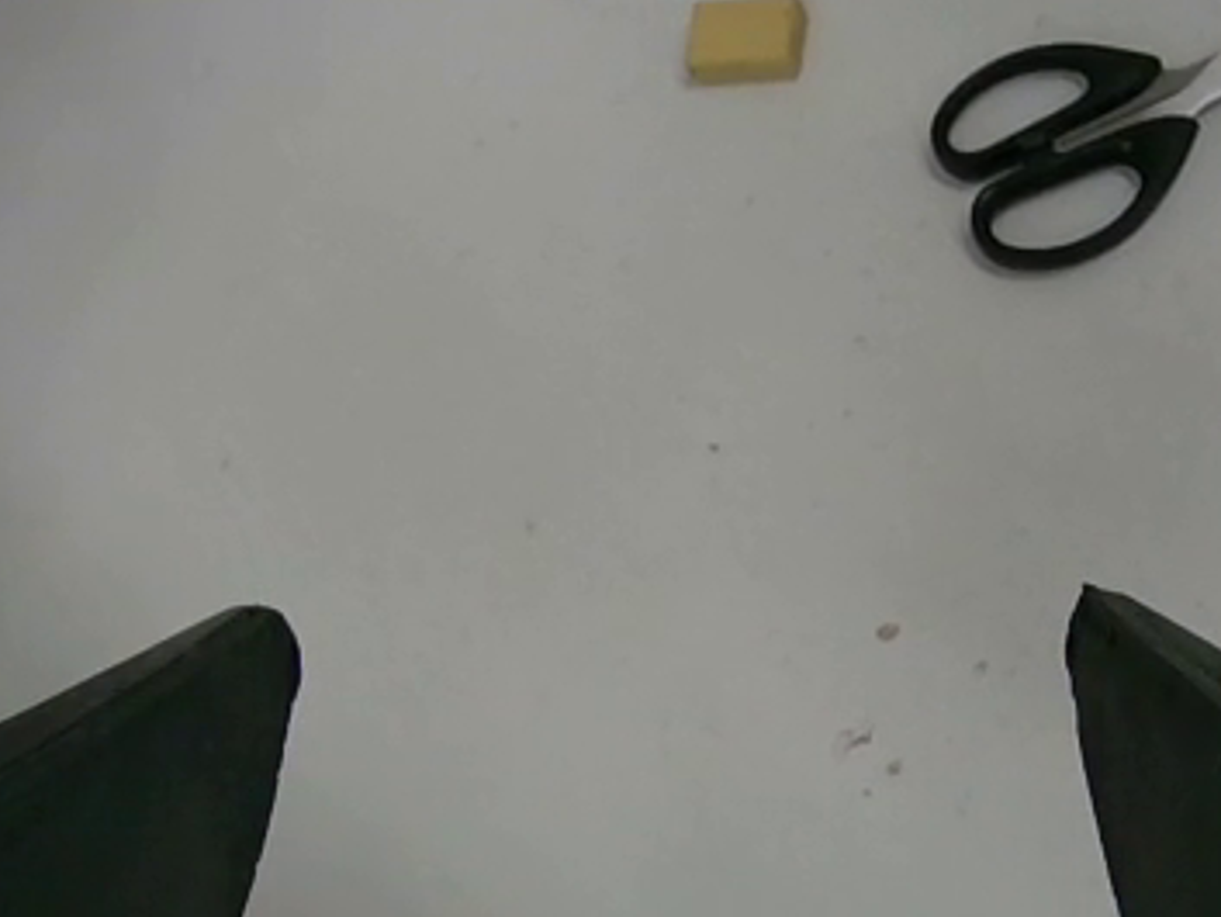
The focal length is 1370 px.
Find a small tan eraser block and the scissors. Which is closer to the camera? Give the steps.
Small tan eraser block: at (745, 39), depth ≈ 39.6 cm
Scissors: at (1129, 126), depth ≈ 35.2 cm
Depths: 35.2 < 39.6
Answer: scissors
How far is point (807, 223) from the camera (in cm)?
38.0
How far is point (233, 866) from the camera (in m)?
0.130
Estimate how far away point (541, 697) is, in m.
0.361
